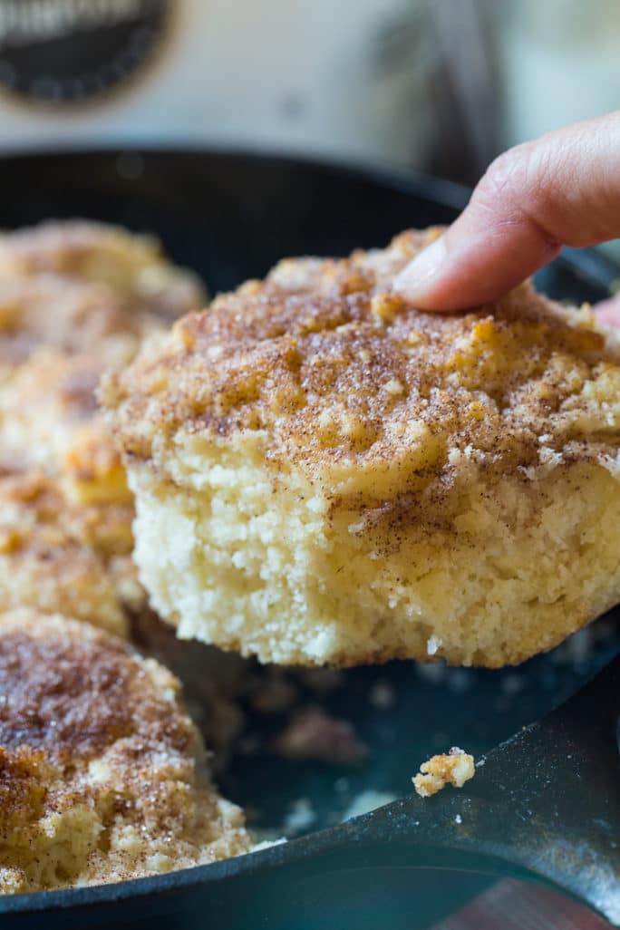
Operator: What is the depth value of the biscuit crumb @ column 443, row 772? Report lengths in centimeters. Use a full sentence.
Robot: The depth of the biscuit crumb @ column 443, row 772 is 25.8 centimetres.
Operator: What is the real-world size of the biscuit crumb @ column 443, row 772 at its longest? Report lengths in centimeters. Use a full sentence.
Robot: Measured along its longest side, the biscuit crumb @ column 443, row 772 is about 1.1 centimetres.
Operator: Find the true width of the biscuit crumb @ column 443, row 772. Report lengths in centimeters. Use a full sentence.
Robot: Side to side, the width of the biscuit crumb @ column 443, row 772 is about 0.6 centimetres.
